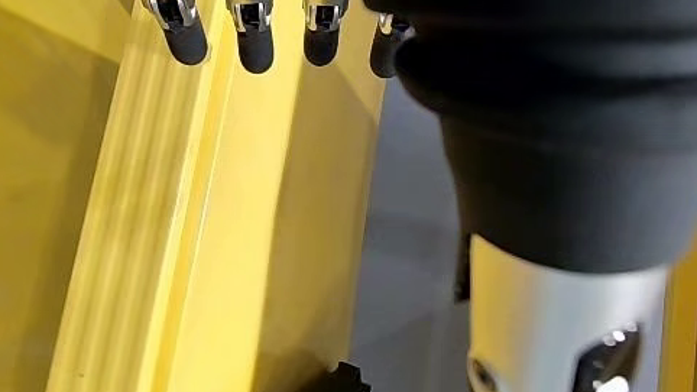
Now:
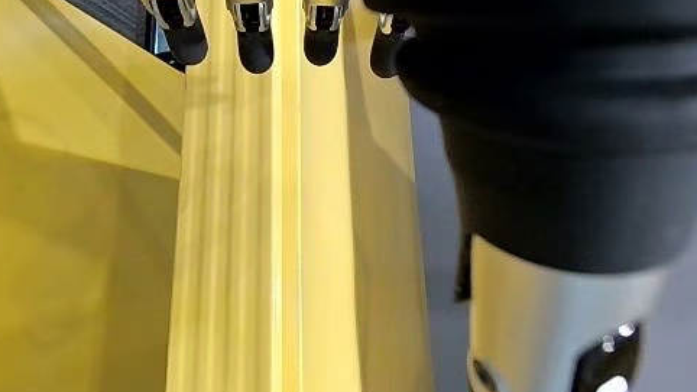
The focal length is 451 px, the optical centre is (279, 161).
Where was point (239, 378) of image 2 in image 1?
[138, 221]
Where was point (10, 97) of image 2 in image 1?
out of view
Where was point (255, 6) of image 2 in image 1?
on the gripper
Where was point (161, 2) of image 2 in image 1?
on the gripper
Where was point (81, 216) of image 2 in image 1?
[51, 97]
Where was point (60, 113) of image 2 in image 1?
out of view
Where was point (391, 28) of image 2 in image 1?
on the gripper
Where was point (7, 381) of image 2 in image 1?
out of view
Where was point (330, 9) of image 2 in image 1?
on the gripper
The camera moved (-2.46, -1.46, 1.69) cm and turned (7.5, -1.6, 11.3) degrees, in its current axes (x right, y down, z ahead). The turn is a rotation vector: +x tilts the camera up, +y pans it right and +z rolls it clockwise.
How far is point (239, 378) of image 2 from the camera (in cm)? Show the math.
In image 1: (138, 221)
Lens distortion: small
Without the rotation = (138, 221) rotated by (-7.5, 1.6, -11.3) degrees = (168, 308)
Parallax in x = 168 − 239 = -71 px
Pixels from centre = 168 − 279 = -111 px
Depth = (focal length × move right − pixels from centre × move ahead) / parallax = (451 × (-2.46) − (-111) × 1.69) / (-71) = (-1109.46 − (-187.59)) / (-71) = -921.87 / (-71) = 13.0 cm
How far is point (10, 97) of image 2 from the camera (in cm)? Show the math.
In image 1: out of view, so can't triangulate
Depth by eye ≈ 42.4 cm
